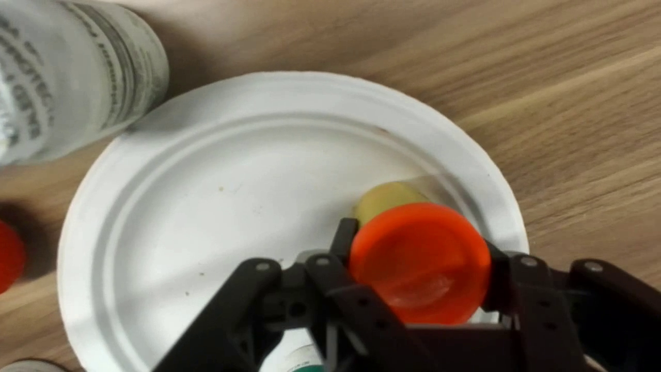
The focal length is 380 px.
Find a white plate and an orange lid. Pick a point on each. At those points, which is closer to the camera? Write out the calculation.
White plate: at (228, 185), depth ~ 17.1 cm
Orange lid: at (421, 257), depth ~ 13.6 cm
Compare the depths: 13.6 < 17.1
Closer: orange lid
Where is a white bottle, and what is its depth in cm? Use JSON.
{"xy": [83, 60], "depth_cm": 10.0}
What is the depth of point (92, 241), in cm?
16.3
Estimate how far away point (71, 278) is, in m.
0.170
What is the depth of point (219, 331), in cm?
9.1
